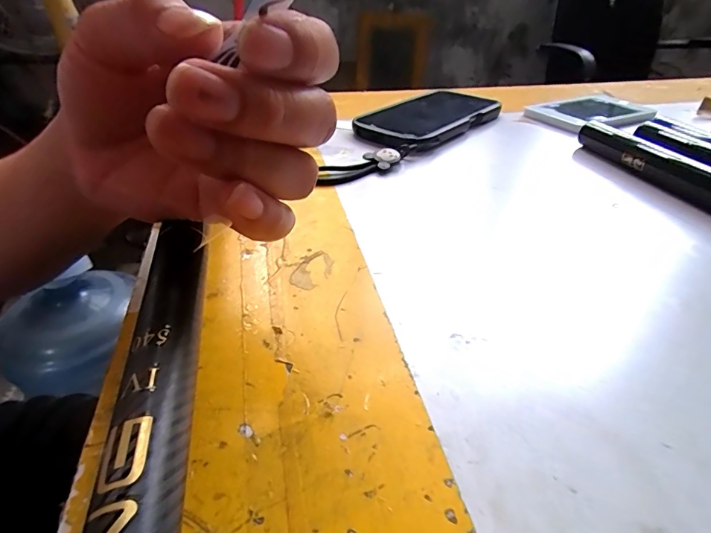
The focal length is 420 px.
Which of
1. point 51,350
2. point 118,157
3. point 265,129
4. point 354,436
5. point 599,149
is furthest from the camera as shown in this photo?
point 51,350

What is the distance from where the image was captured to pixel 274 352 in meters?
0.169

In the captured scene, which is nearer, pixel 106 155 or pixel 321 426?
pixel 321 426

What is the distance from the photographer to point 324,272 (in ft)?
0.701

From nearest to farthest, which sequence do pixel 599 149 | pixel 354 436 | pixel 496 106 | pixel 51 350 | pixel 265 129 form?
pixel 265 129, pixel 354 436, pixel 599 149, pixel 496 106, pixel 51 350

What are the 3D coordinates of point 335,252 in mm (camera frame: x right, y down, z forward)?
(-11, -7, 228)

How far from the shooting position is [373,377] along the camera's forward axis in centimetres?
16.0

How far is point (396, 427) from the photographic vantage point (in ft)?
0.471

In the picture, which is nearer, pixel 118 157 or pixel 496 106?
pixel 118 157

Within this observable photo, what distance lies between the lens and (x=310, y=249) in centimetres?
23.1

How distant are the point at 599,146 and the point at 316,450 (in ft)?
1.135

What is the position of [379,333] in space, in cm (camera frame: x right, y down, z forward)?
(1.0, 2.9, 17.9)

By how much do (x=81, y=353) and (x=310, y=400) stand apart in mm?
694

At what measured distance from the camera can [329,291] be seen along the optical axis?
0.202m

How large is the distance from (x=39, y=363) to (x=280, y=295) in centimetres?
68.3

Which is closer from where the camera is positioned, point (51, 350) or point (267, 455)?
point (267, 455)

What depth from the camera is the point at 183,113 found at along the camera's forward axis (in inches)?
4.16

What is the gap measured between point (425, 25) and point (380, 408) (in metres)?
1.527

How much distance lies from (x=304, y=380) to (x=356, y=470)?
0.040 meters

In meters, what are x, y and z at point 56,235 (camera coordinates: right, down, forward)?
(-0.158, -0.016, 0.222)

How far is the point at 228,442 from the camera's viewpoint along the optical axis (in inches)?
5.45

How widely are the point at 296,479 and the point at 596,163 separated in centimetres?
33.4

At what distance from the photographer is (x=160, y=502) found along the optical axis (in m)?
0.091
